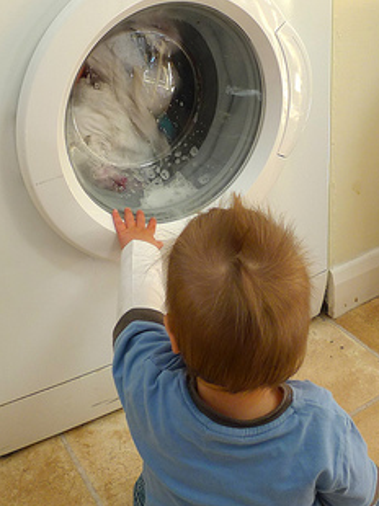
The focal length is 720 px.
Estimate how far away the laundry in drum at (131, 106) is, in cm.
110.4
